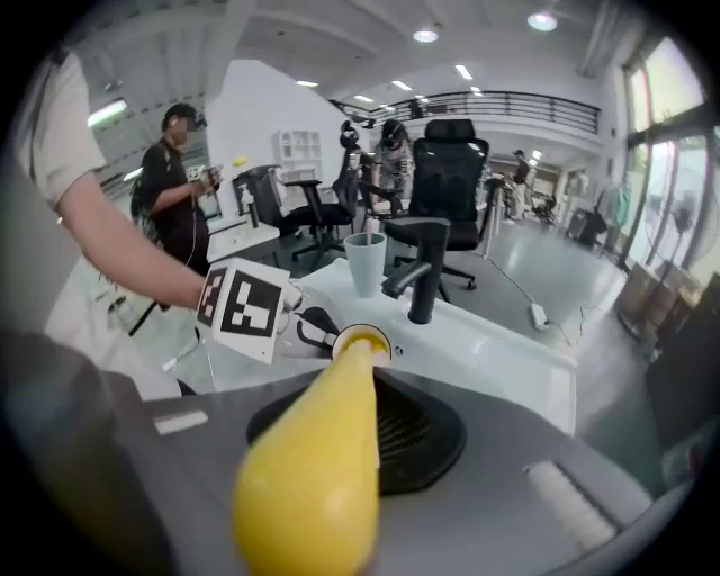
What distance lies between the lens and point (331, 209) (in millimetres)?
1297

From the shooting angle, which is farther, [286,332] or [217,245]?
[217,245]

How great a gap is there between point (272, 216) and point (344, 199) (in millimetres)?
1465

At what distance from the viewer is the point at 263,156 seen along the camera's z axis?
8.225 feet

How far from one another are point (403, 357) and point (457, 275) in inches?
42.97

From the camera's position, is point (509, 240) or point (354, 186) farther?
point (509, 240)

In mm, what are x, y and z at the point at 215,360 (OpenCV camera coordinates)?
(-260, 136, 227)

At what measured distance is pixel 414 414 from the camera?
0.063m

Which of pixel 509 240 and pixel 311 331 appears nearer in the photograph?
pixel 311 331

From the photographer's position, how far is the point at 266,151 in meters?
2.494

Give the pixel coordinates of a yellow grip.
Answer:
[327,450]

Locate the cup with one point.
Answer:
(363, 342)

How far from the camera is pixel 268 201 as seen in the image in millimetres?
2035

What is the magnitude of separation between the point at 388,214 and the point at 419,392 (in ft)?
4.975

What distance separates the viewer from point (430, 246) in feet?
0.692

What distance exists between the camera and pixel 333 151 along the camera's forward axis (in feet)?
11.397

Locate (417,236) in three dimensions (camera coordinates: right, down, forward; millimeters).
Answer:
(68, -58, 202)

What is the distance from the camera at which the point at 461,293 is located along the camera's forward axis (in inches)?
43.39

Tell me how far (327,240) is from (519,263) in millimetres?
1997
